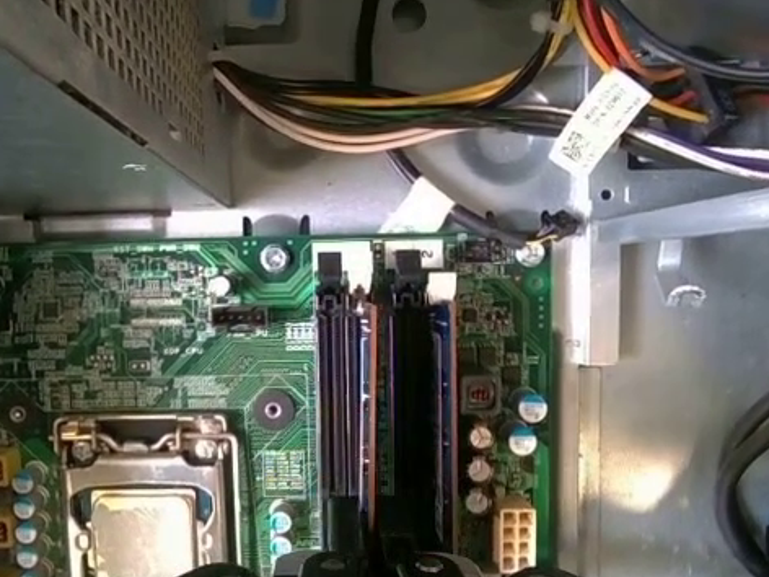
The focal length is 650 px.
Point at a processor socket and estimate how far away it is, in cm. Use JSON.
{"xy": [150, 499], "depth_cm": 18.4}
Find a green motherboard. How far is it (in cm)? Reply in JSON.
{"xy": [43, 429], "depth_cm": 18.8}
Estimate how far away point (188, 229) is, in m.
0.19
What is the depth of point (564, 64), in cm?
18.2
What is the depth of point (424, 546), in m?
0.13
